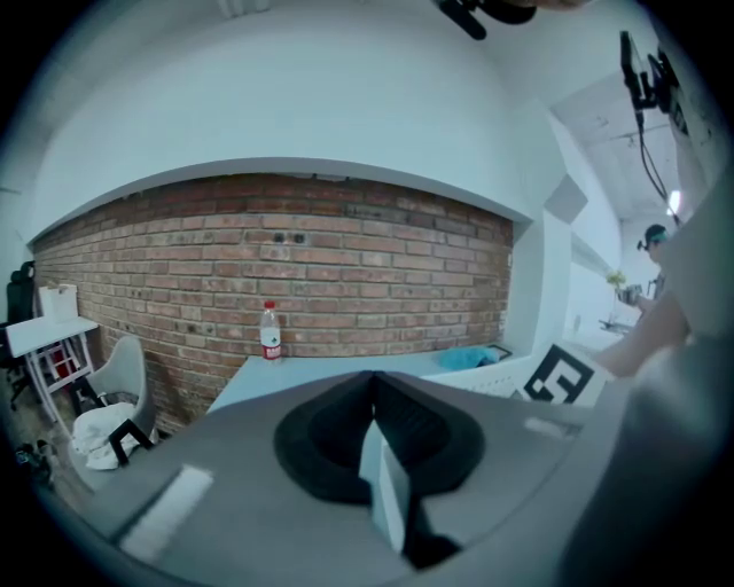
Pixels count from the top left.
From the lens, point <504, 390> is about 9.0 inches away.
Depth-wise, of point <356, 186> and point <427, 157>, the nearer is point <427, 157>.
The range from the camera to point <377, 214> is 24.6 inches.
Along the camera's viewing axis, point <374, 253> is 25.1 inches out.
The distance of point <512, 243> from point <374, 253> is about 31.9 inches.
Seen from the camera, point <512, 243> lies at a depth of 31.4 inches.
